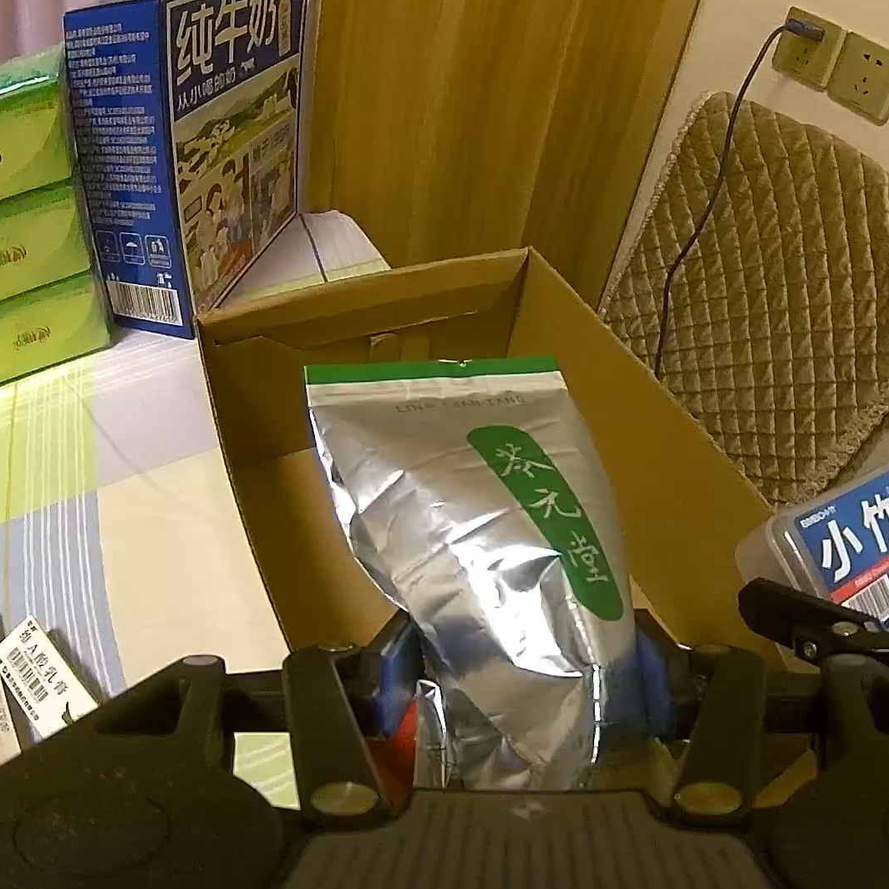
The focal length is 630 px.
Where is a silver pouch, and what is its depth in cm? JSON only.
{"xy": [482, 541], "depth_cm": 13.1}
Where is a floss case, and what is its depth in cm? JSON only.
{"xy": [866, 549], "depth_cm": 18.6}
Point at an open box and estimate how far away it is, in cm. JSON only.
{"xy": [624, 390], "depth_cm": 34.2}
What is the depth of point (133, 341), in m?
0.436
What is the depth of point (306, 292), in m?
0.312
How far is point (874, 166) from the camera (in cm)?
53.1
